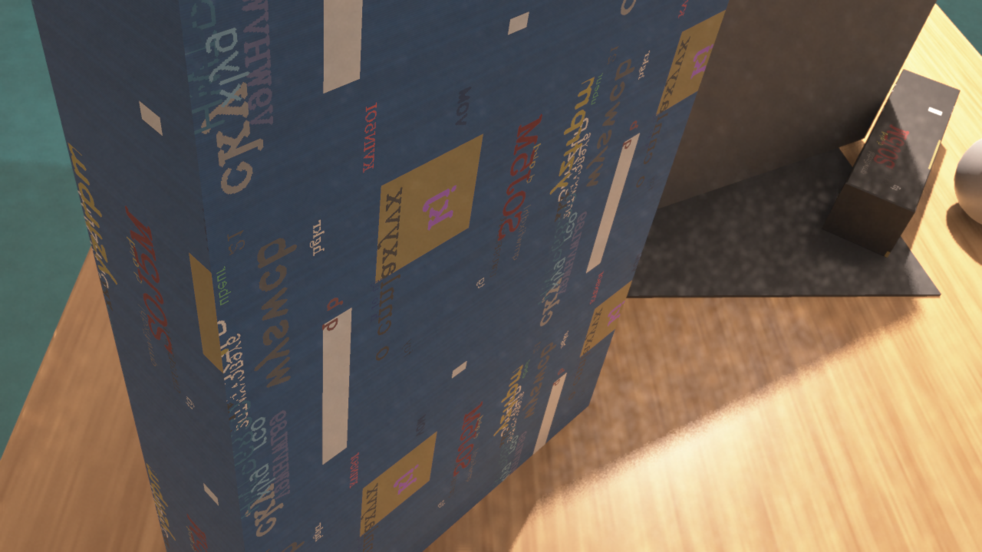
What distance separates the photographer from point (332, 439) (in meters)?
0.249

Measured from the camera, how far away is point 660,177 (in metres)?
0.330

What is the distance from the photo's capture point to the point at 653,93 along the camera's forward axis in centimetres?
28.2

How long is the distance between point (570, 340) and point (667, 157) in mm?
85

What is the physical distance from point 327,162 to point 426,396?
12.1 centimetres

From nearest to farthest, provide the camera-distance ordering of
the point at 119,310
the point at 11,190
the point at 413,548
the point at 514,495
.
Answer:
the point at 119,310 < the point at 413,548 < the point at 514,495 < the point at 11,190

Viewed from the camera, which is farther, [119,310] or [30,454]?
[30,454]

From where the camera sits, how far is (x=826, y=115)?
0.598 metres

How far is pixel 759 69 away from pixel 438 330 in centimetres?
33.9

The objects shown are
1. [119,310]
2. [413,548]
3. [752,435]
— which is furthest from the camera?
[752,435]

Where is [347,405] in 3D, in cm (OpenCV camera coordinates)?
(-4.0, 3.6, 24.4)

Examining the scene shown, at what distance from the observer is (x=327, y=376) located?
227 millimetres

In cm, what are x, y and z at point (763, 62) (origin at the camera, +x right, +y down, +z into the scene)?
(16.1, -12.6, 51.4)

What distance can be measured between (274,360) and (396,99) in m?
0.068

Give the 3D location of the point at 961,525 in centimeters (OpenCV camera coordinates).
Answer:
(22.4, 11.9, 41.5)

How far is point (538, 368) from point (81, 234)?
1584 mm

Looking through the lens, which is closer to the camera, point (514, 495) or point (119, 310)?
point (119, 310)

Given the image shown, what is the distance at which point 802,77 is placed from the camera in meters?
0.549

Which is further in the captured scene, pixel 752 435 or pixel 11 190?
pixel 11 190

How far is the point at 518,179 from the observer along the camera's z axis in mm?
245

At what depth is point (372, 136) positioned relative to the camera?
0.185 metres

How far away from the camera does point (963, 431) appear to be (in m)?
0.458

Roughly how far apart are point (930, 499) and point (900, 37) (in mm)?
318
